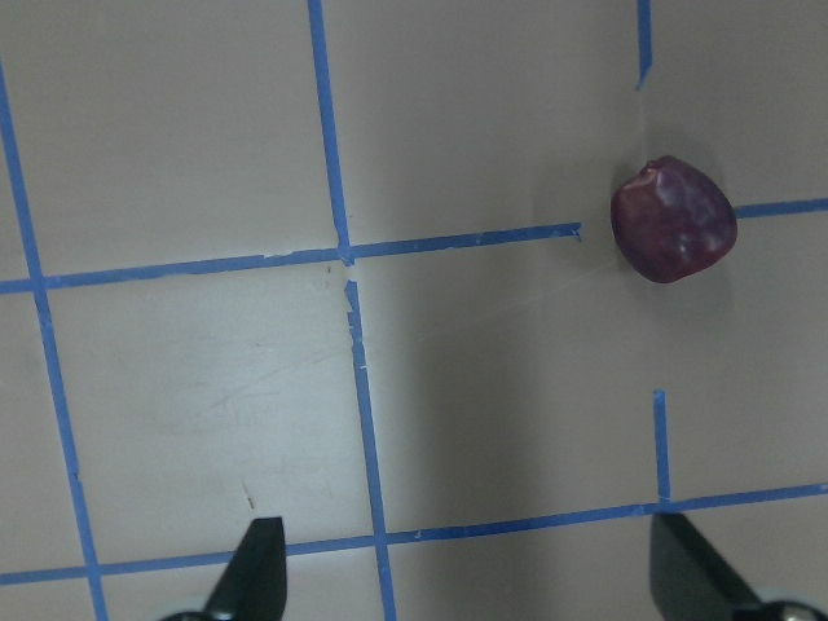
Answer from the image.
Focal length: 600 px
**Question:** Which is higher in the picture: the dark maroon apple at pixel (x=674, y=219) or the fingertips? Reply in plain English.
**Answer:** The dark maroon apple at pixel (x=674, y=219) is higher in the picture.

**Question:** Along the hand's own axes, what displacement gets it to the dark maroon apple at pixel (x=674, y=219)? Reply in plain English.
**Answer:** In the end effector's own frame, reaching the dark maroon apple at pixel (x=674, y=219) takes a move of 0.163 meters to the right, 0.093 meters up and 0.267 meters forward.

